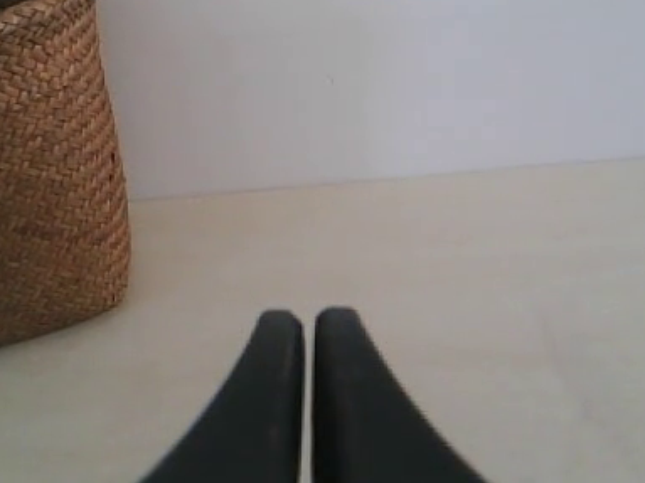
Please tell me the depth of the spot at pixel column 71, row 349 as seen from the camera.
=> 598 millimetres
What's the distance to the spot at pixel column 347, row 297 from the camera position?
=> 616 millimetres
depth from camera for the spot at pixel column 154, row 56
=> 694 millimetres
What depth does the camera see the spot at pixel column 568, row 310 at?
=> 576 millimetres
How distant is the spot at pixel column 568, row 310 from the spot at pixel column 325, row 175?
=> 270 millimetres
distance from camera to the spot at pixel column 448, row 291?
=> 607 millimetres
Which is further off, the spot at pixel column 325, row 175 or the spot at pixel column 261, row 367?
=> the spot at pixel column 325, row 175
